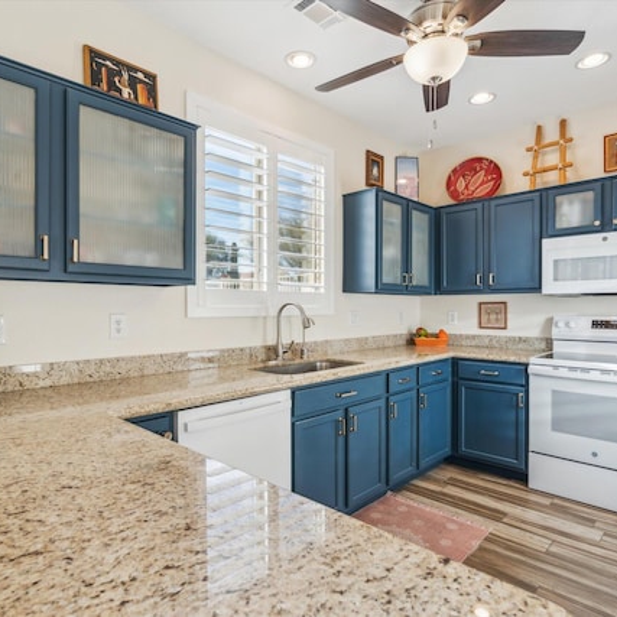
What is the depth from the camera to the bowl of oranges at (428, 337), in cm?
396.5
